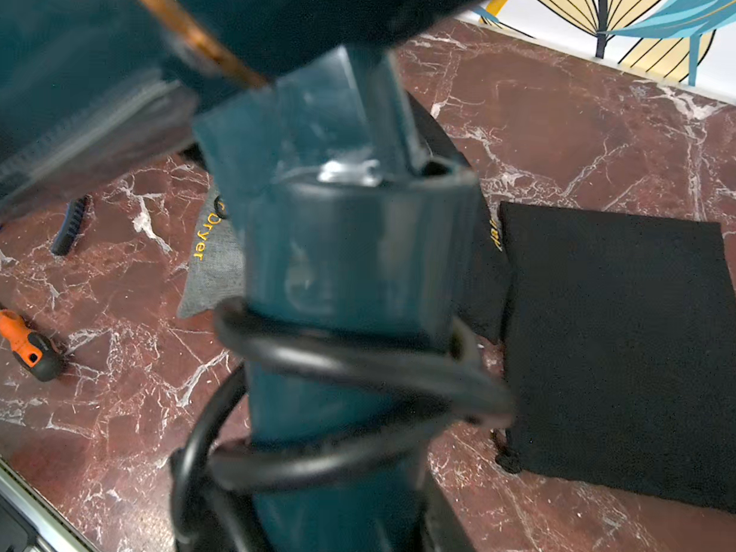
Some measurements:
Scanning the image column by column from right to left, which do you reach first, the grey pouch at (216,264) or the orange-handled screwdriver at (33,349)?
A) the grey pouch B) the orange-handled screwdriver
-> A
Going by the picture, should the grey pouch at (216,264) be shifted right or left to make it less off-centre?
A) right B) left
-> A
Cropping away the upper part of the picture bit by bit, which of the grey pouch at (216,264) or the orange-handled screwdriver at (33,349) is the last to remain?
A) the grey pouch B) the orange-handled screwdriver
-> B
Ignoring the half of the frame that the orange-handled screwdriver at (33,349) is missing from, which half remains to look at, right or left?
A) left B) right
-> A
